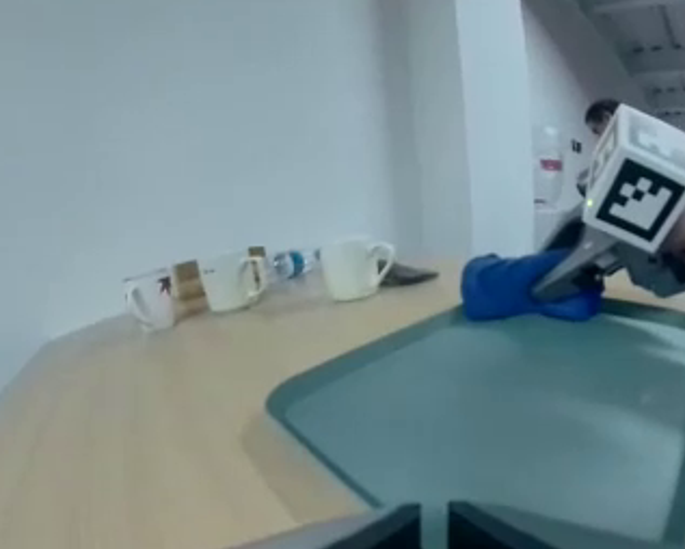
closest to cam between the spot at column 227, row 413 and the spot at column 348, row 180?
the spot at column 227, row 413
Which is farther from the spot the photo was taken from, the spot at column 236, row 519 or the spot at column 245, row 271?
the spot at column 245, row 271
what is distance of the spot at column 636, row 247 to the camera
approximately 19.3 cm
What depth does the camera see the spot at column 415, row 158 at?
approximately 127.9 cm
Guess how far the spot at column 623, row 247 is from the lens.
approximately 20.2 cm
